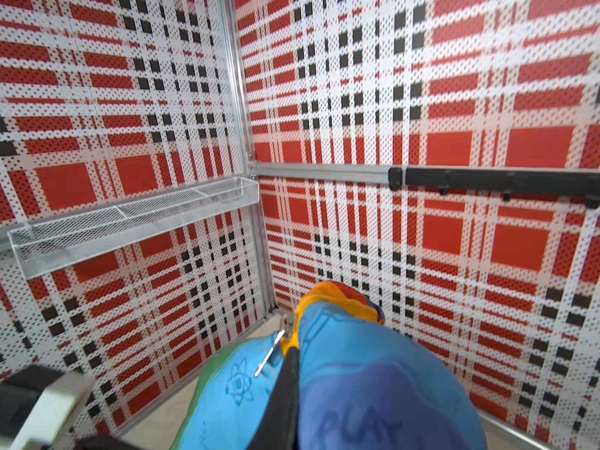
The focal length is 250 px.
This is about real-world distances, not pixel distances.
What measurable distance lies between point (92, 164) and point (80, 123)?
70mm

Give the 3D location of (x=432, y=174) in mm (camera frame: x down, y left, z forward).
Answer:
(-80, -223, 412)

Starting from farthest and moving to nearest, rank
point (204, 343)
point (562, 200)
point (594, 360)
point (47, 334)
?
point (204, 343), point (47, 334), point (594, 360), point (562, 200)

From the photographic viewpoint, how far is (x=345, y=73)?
1.618ft

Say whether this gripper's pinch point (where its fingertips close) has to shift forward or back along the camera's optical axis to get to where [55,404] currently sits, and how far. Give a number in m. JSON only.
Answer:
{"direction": "forward", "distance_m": 0.079}

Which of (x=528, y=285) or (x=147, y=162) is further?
(x=147, y=162)

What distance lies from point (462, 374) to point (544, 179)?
0.43 meters

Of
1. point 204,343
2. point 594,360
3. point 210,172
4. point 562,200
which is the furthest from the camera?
point 204,343

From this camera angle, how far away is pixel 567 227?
1.153 ft

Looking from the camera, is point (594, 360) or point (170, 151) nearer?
point (594, 360)

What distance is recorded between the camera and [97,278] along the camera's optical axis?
1.788 feet

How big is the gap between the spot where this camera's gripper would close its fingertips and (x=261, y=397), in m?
0.03

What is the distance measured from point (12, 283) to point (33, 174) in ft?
0.59

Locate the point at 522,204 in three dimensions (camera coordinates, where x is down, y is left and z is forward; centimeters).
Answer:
(-3.0, -34.7, 37.7)

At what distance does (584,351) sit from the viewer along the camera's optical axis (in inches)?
15.33

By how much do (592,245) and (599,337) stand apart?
146 mm

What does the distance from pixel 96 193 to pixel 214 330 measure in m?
0.47

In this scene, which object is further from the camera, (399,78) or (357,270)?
(357,270)

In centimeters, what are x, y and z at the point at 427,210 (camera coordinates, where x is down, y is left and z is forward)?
(-2.6, -24.7, 47.6)

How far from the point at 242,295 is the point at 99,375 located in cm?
37.8

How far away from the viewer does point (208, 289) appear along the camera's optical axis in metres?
0.74

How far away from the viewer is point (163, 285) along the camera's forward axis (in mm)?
650

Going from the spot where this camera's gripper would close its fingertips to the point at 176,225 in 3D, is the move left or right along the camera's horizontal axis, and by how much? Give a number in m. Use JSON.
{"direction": "left", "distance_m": 0.261}

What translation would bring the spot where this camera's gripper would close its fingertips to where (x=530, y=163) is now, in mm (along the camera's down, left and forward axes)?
(-133, -335, 258)

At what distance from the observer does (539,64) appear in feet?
1.04

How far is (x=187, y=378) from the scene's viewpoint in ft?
2.30

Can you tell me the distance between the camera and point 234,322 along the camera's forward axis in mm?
838
